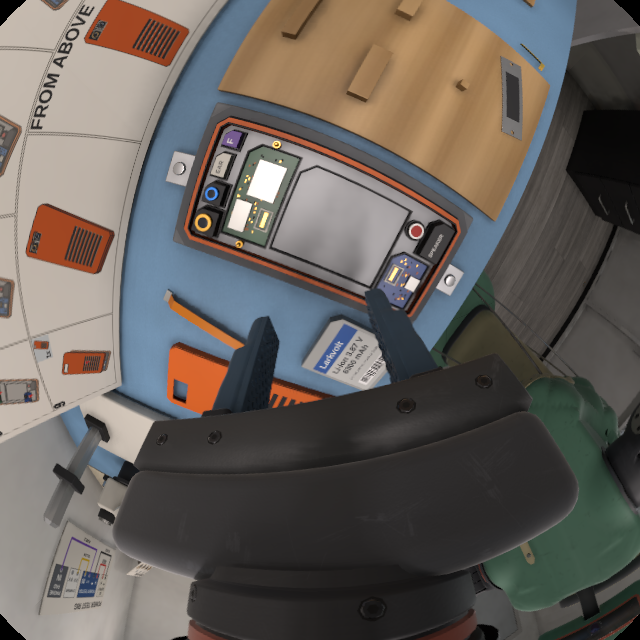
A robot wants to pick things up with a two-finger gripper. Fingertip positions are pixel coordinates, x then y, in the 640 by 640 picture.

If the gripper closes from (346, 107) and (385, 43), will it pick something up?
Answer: Yes

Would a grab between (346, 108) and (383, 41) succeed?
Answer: Yes

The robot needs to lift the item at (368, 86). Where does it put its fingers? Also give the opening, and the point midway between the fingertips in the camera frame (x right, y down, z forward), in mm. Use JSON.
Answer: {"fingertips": [[343, 63], [393, 85]], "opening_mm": 36, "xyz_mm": [32, -159, 114]}

